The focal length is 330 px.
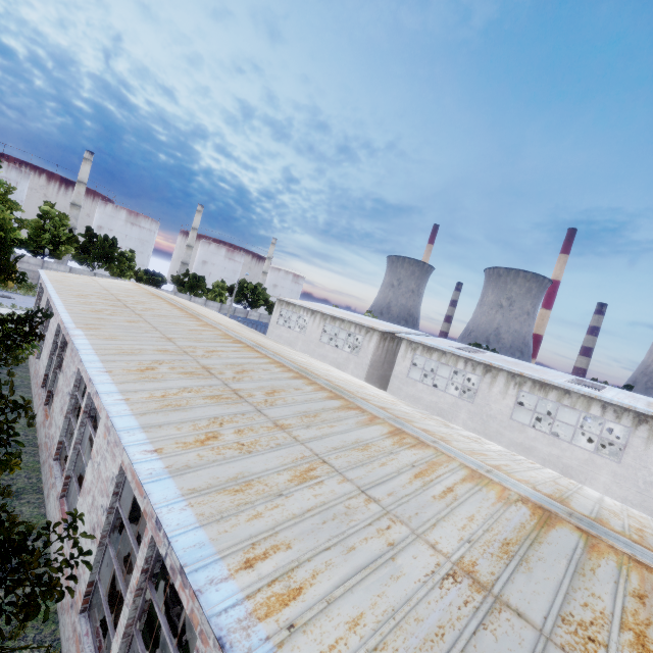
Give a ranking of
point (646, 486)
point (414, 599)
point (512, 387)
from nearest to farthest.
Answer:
point (414, 599) → point (646, 486) → point (512, 387)

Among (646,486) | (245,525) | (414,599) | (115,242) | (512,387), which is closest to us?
(414,599)

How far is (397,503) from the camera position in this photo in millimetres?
5594

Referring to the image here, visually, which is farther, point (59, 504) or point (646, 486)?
point (646, 486)

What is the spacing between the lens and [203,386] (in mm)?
8852

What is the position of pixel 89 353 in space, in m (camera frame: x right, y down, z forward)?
(-6.86, 0.78, 9.45)

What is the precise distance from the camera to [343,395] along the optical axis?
415 inches

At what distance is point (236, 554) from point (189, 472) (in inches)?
68.8

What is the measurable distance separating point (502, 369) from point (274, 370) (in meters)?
17.5

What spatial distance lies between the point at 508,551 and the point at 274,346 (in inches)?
578

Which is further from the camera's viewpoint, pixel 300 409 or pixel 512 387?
pixel 512 387

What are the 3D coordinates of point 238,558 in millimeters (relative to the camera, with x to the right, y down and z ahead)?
(-1055, 2774, 3902)

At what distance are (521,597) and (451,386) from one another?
3477cm

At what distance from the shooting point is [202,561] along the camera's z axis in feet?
12.4

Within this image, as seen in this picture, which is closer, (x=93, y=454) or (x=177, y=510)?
(x=177, y=510)

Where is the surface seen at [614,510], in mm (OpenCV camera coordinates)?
(7711, 4927, 8734)

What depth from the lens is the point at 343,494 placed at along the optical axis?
18.1 ft

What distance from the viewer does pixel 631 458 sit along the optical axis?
682 inches

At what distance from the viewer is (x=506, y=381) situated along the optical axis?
21984 mm

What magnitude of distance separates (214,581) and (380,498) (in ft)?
9.78

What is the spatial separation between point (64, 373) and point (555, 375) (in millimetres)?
27958

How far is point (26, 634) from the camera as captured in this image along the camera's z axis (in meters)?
6.78

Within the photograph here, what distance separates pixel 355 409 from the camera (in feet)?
31.2
